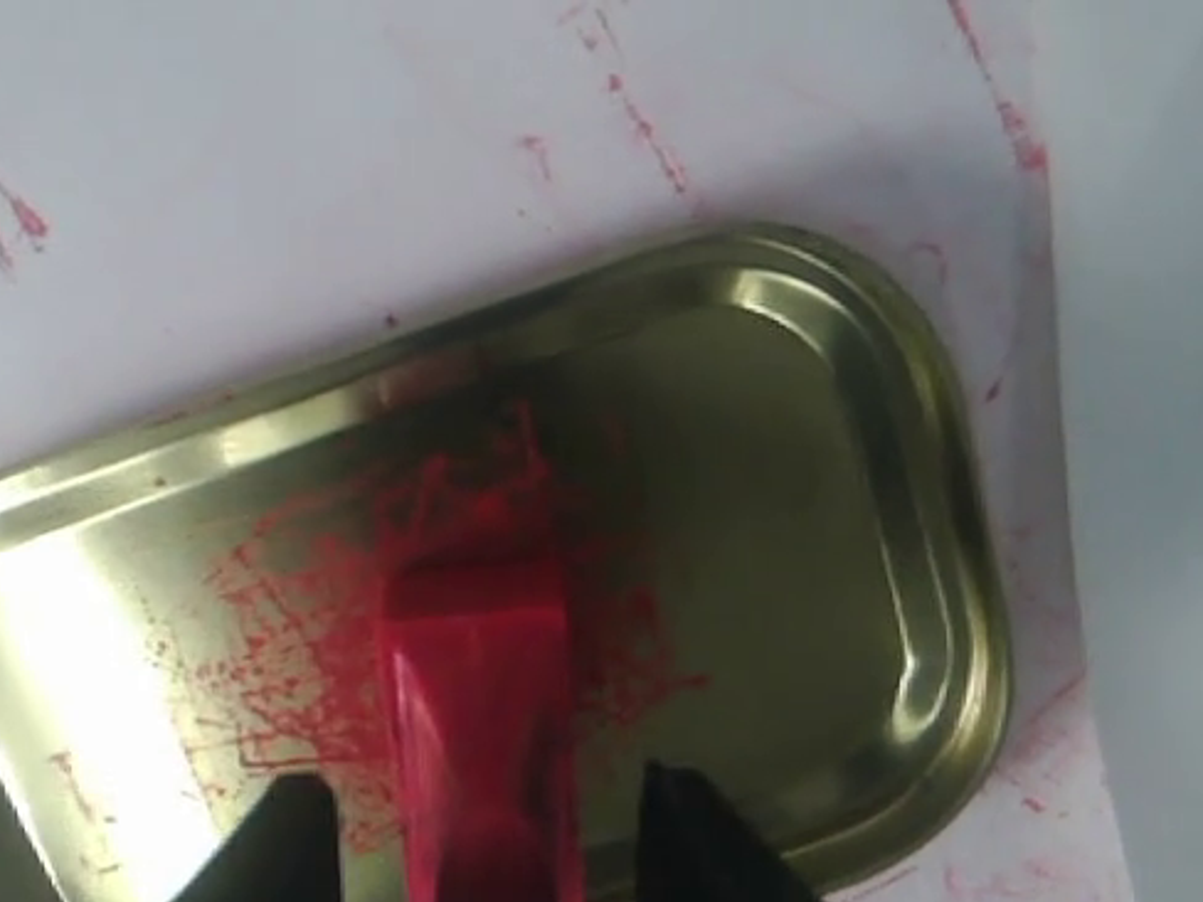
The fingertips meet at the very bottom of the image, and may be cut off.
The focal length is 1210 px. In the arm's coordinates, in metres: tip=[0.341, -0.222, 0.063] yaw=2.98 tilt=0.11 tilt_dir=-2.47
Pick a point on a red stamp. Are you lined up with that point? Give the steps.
Red stamp: at (474, 666)
Spot straight below the gripper: (488, 859)
Gap right in the picture ≈ 0.000 m
Gap up in the picture ≈ 0.014 m
Picture right, in the arm's axes = (cos(yaw), sin(yaw)) = (cos(2.98), sin(2.98)) = (-0.987, 0.161)
Picture up, in the arm's axes = (-sin(yaw), cos(yaw)) = (-0.161, -0.987)
Move = gap right × picture right + gap up × picture up = 0.000 × (-0.987, 0.161) + 0.014 × (-0.161, -0.987) = (-0.002, -0.014) m
New position = tip + move = (0.341, -0.222) + (-0.002, -0.014) = (0.339, -0.236) m
Distance to move = √((-0.002)² + (-0.014)²) = 0.014 m
Lined up (within 0.02 m)? 0.014 < 0.02, so yes
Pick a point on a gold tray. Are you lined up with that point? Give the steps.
Gold tray: at (795, 494)
Spot straight below the gripper: (488, 859)
Gap right in the picture ≈ 0.041 m
Gap up in the picture ≈ 0.028 m
Picture right, in the arm's axes = (cos(yaw), sin(yaw)) = (cos(2.98), sin(2.98)) = (-0.987, 0.161)
Picture up, in the arm's axes = (-sin(yaw), cos(yaw)) = (-0.161, -0.987)
Move = gap right × picture right + gap up × picture up = 0.041 × (-0.987, 0.161) + 0.028 × (-0.161, -0.987) = (-0.045, -0.021) m
New position = tip + move = (0.341, -0.222) + (-0.045, -0.021) = (0.296, -0.243) m
Distance to move = √((-0.045)² + (-0.021)²) = 0.050 m
Lined up (within 0.02 m)? 0.050 ≥ 0.02, so no
